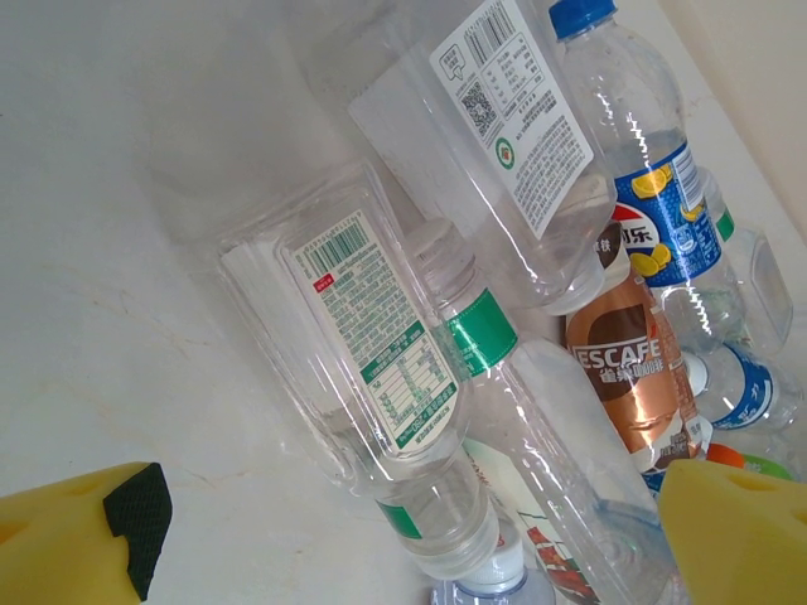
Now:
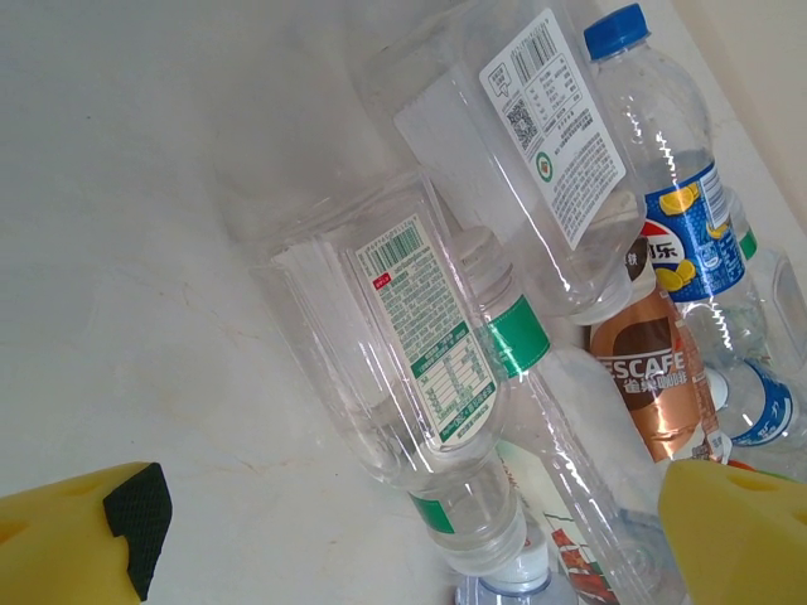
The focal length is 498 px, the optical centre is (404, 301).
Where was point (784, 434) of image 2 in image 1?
[766, 415]
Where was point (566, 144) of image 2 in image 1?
[529, 128]
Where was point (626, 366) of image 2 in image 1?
[601, 355]
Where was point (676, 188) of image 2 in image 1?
[648, 170]
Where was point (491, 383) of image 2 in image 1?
[451, 384]
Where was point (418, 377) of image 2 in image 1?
[369, 382]
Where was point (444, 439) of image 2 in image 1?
[401, 445]
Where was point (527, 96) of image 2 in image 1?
[484, 79]
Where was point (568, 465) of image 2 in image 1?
[538, 463]
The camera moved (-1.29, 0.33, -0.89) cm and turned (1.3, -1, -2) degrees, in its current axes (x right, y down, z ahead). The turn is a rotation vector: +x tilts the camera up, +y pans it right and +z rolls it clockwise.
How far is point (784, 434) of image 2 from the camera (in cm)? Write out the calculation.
Match in image 1: (766, 415)
Lens distortion: small
Without the rotation = (766, 415) rotated by (-1.3, 1, 2) degrees = (777, 442)
Disparity in y = 442 - 434 = 8 px, too small to triangulate
Estimated depth: about 35.1 cm
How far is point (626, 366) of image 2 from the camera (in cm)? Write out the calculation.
Match in image 1: (601, 355)
Lens distortion: small
Without the rotation = (601, 355) rotated by (-1.3, 1, 2) degrees = (609, 374)
Disparity in x = 609 - 626 = -17 px
Pixels from centre = 609 - 404 = 205 px
Depth = (focal length * move right - pixels from centre * move ahead) / disparity = (498 * (-1.29) - 205 * (-0.89)) / (-17) = (-642.42 - (-182.45)) / (-17) = -459.97 / (-17) = 27.1 cm
